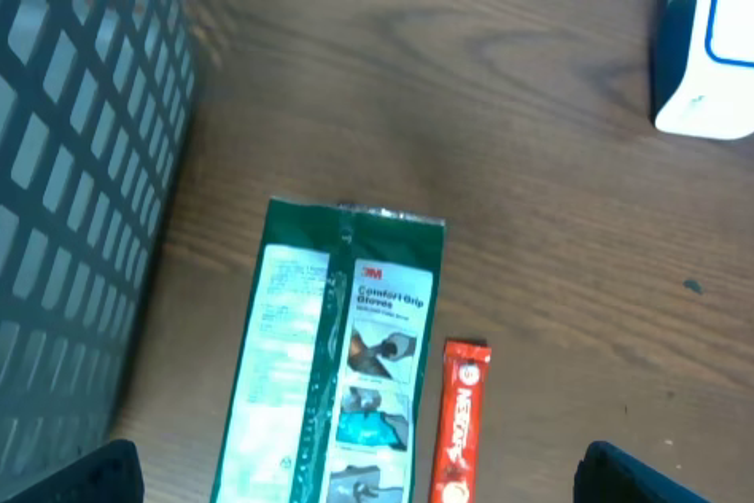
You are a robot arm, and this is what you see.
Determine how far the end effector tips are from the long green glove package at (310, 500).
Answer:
~10.6 in
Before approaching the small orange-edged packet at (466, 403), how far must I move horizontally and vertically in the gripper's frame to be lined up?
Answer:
3.1 in to the right; 6.5 in down
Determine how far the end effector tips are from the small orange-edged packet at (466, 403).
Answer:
~11.4 in
